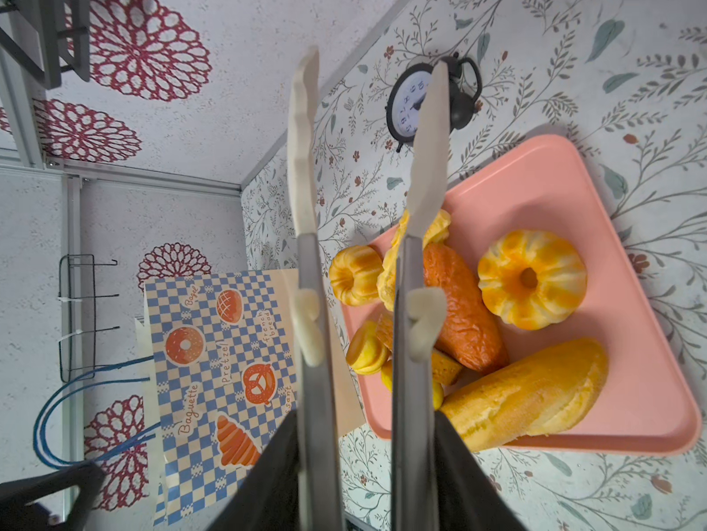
Which horizontal direction in the frame leads the black clock at [407, 96] to the pink tray at [534, 190]?
[a] left
[b] right
[b] right
To place the black clock at [407, 96] at the pink tray at [534, 190], would a person move it down or up in the picture?
[a] down
[b] up
[a] down
Would a 500 millimeters advance of the gripper push its fingertips past the spot where they're even with the pink tray at [534, 190]?
[a] No
[b] Yes
[b] Yes
